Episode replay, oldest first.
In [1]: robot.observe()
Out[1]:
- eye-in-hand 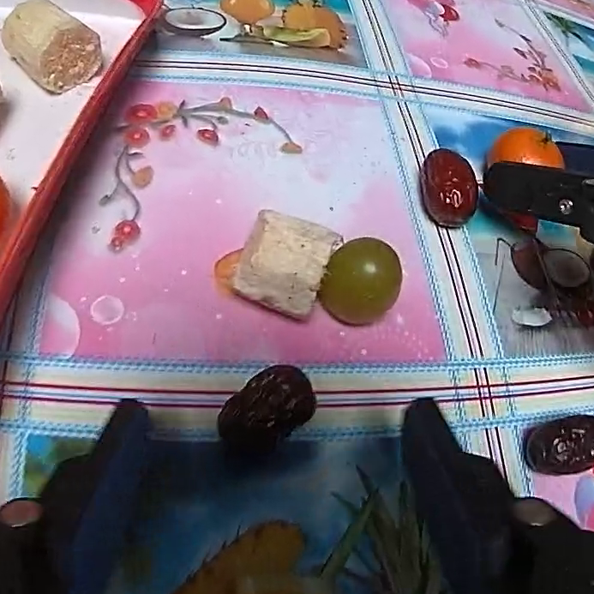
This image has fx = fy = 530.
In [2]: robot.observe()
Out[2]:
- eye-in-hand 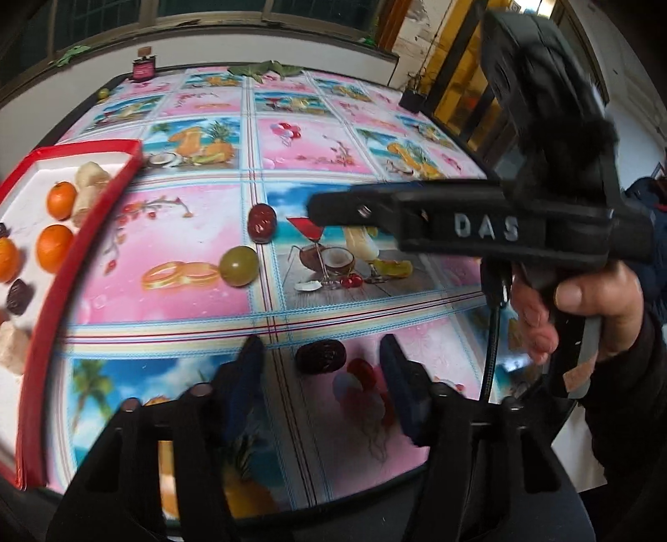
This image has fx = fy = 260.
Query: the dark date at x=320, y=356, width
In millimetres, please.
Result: approximately 18 millimeters
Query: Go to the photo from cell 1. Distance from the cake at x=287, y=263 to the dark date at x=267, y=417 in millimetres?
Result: approximately 41 millimeters
